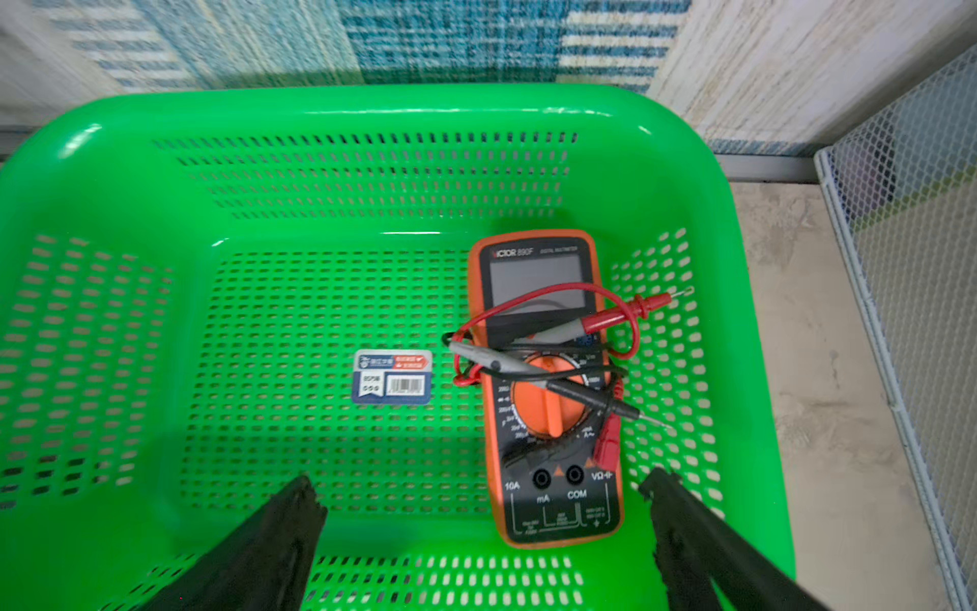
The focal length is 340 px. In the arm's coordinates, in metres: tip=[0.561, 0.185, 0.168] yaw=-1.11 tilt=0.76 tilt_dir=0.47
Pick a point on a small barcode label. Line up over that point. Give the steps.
Small barcode label: at (394, 382)
Spot straight below the gripper: (485, 457)
Gap right in the image ≈ -0.064 m
Gap up in the image ≈ 0.042 m
Image right, in the arm's axes = (cos(yaw), sin(yaw)) = (cos(-1.11), sin(-1.11)) = (0.445, -0.896)
Image up, in the arm's axes = (-sin(yaw), cos(yaw)) = (0.896, 0.445)
Move = gap right × image right + gap up × image up = -0.064 × (0.445, -0.896) + 0.042 × (0.896, 0.445) = (0.009, 0.076) m
Target = tip + move = (0.561, 0.185) + (0.009, 0.076) = (0.570, 0.261) m
Distance to move = √(0.009² + 0.076²) = 0.077 m
Lined up to begin with (within 0.02 m)? 0.077 ≥ 0.02, so no
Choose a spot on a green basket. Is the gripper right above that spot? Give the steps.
Green basket: at (370, 105)
Spot straight below the gripper: (485, 457)
Gap right in the image ≈ -0.062 m
Gap up in the image ≈ 0.168 m
Image right, in the arm's axes = (cos(yaw), sin(yaw)) = (cos(-1.11), sin(-1.11)) = (0.445, -0.896)
Image up, in the arm's axes = (-sin(yaw), cos(yaw)) = (0.896, 0.445)
Move = gap right × image right + gap up × image up = -0.062 × (0.445, -0.896) + 0.168 × (0.896, 0.445) = (0.123, 0.130) m
Target = tip + move = (0.561, 0.185) + (0.123, 0.130) = (0.684, 0.315) m
Distance to move = √(0.123² + 0.130²) = 0.179 m
Lined up (within 0.02 m)? 0.179 ≥ 0.02, so no
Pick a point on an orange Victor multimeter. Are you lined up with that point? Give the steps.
Orange Victor multimeter: at (550, 418)
Spot straight below the gripper: (485, 457)
Gap right in the image ≈ 0.037 m
Gap up in the image ≈ 0.020 m
Image right, in the arm's axes = (cos(yaw), sin(yaw)) = (cos(-1.11), sin(-1.11)) = (0.445, -0.896)
Image up, in the arm's axes = (-sin(yaw), cos(yaw)) = (0.896, 0.445)
Move = gap right × image right + gap up × image up = 0.037 × (0.445, -0.896) + 0.020 × (0.896, 0.445) = (0.034, -0.024) m
Target = tip + move = (0.561, 0.185) + (0.034, -0.024) = (0.595, 0.161) m
Distance to move = √(0.034² + (-0.024)²) = 0.042 m
Lined up (within 0.02 m)? 0.042 ≥ 0.02, so no
